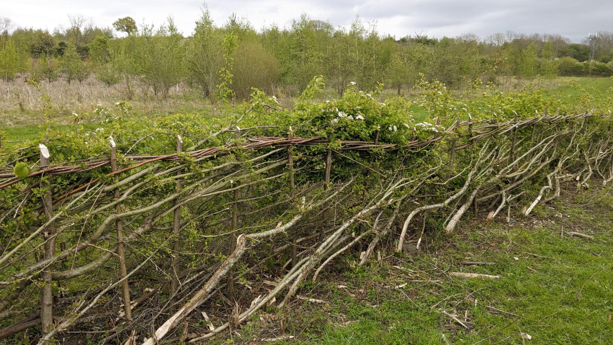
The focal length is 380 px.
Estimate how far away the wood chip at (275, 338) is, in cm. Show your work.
Opposite edges: (261, 341), (294, 336)
Real span ≈ 26.6 cm
Apparent span = sqrt((294 - 261)^2 + (341 - 336)^2) = 33 px
Distance from the camera = focal length * real span / apparent span = 380 * 26.6 / 33 = 306.3 cm
